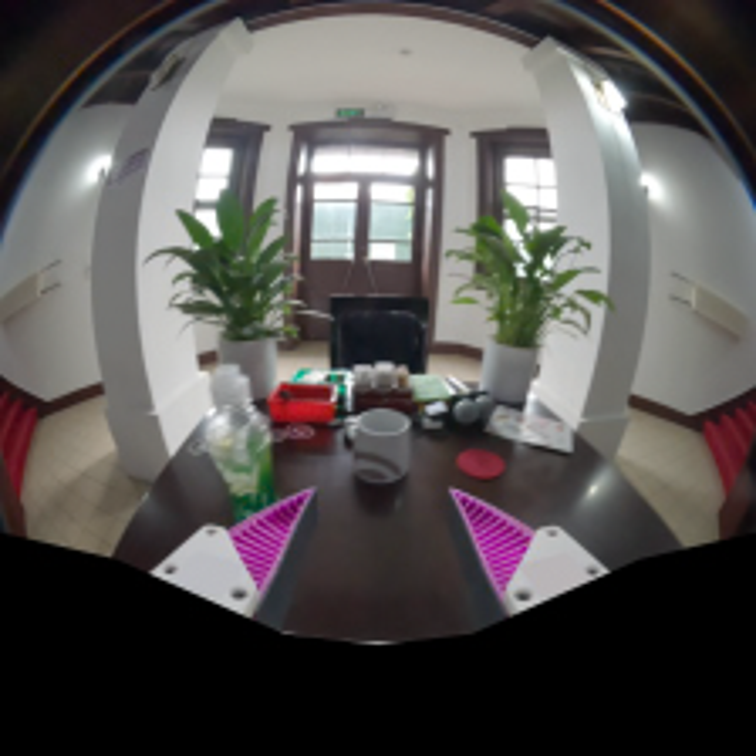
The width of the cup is 9 cm.
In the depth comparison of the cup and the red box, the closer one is the cup.
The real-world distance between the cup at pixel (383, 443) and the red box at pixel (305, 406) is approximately 23 cm.
